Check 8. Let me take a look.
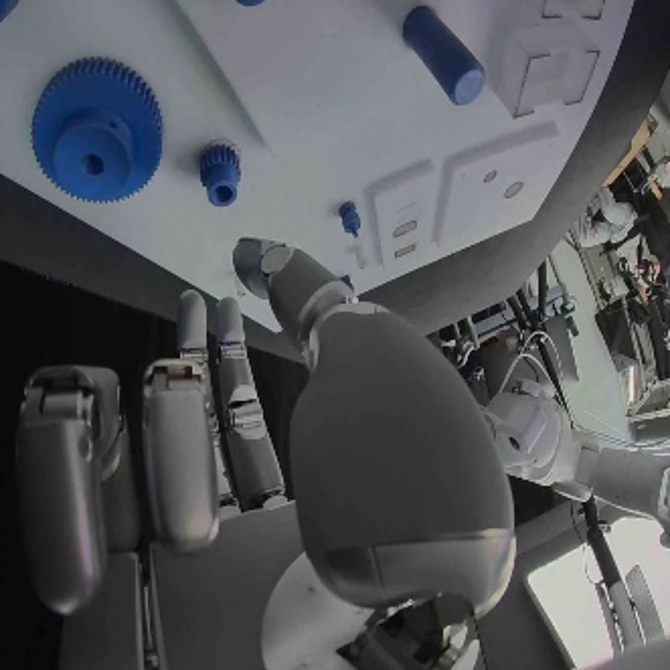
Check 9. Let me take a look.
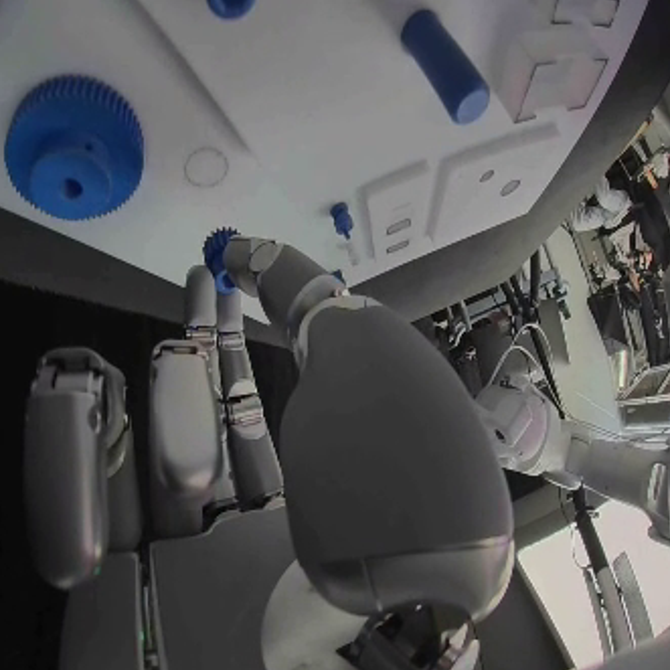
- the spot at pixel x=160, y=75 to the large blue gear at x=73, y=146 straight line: 3.7 cm
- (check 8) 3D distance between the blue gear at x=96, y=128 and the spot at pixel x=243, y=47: 6.0 cm
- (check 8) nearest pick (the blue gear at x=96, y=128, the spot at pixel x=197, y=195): The blue gear at x=96, y=128
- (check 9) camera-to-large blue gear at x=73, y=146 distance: 5.7 cm
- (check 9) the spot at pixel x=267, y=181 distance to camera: 14.0 cm
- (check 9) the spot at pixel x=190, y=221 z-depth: 14.1 cm
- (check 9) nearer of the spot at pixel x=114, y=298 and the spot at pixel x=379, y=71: The spot at pixel x=379, y=71
